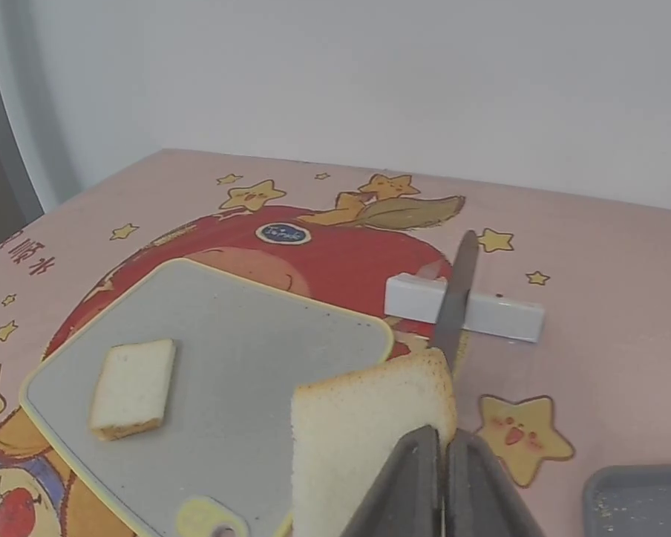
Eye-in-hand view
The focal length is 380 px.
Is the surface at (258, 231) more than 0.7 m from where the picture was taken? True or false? False
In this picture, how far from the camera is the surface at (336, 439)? It's roughly 9.8 cm from the lens.
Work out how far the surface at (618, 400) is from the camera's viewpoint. Roughly 19.8 cm from the viewpoint.
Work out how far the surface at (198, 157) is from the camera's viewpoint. Around 67.4 cm.
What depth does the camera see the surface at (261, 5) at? 47.9 cm from the camera.
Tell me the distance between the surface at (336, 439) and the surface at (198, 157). Estimated: 66.8 cm.
